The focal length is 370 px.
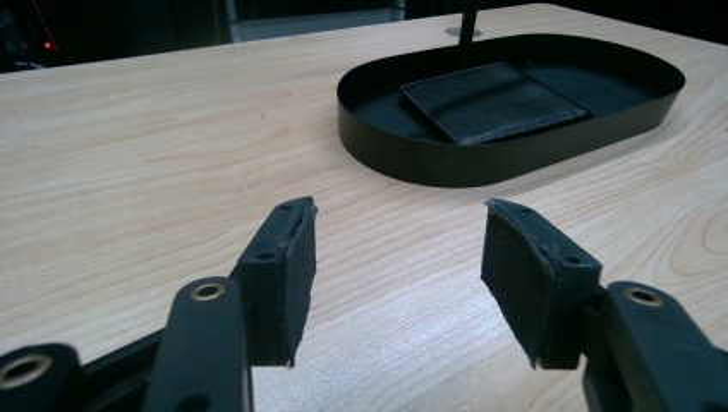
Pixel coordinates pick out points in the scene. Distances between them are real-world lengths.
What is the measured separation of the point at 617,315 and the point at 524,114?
23.8 cm

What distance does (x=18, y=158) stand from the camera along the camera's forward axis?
0.251 meters

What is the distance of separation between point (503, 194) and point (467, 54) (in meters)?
0.172

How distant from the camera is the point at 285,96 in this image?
33.1cm

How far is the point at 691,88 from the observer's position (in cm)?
35.6

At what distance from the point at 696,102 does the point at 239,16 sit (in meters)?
1.620

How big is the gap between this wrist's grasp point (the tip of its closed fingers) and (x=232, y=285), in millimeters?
57

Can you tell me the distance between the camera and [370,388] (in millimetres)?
137

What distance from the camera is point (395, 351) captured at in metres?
0.149

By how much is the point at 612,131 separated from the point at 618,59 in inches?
5.82

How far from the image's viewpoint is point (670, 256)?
18.9cm

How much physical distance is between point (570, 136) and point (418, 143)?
0.347 feet

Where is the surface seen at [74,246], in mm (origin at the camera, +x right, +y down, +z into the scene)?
(-149, 21, 190)

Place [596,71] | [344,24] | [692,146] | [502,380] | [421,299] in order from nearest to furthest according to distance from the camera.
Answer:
1. [502,380]
2. [421,299]
3. [692,146]
4. [596,71]
5. [344,24]

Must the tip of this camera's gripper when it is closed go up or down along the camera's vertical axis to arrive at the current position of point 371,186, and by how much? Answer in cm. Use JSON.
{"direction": "up", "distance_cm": 2.0}

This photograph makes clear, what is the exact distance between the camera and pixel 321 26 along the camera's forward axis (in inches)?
64.69

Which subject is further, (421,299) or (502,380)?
(421,299)

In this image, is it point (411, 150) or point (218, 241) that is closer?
point (218, 241)

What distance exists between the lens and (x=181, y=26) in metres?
1.443

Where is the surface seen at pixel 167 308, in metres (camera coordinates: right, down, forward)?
(-0.086, 0.045, 0.162)

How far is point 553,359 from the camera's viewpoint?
7.5 centimetres

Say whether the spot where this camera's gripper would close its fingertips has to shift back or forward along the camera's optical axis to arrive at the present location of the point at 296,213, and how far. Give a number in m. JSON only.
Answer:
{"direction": "back", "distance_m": 0.022}

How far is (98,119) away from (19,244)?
0.472 ft

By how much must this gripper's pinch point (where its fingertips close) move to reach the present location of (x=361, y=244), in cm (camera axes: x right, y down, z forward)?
(-1.1, 1.2, 8.0)

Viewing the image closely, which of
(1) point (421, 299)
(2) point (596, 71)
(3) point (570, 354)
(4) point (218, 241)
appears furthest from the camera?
(2) point (596, 71)

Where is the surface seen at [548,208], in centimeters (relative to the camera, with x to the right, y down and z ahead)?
(10.8, 0.1, 21.7)

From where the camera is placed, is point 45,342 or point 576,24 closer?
point 45,342
